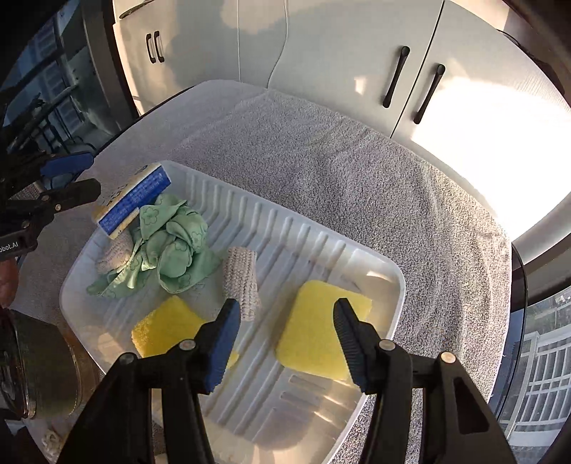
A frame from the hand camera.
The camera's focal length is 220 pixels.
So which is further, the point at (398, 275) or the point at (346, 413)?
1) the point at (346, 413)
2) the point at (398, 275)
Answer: 2) the point at (398, 275)
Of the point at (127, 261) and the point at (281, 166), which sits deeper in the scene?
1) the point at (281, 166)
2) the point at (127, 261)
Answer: 1) the point at (281, 166)
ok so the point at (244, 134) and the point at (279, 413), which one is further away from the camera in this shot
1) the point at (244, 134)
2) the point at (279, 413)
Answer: 1) the point at (244, 134)
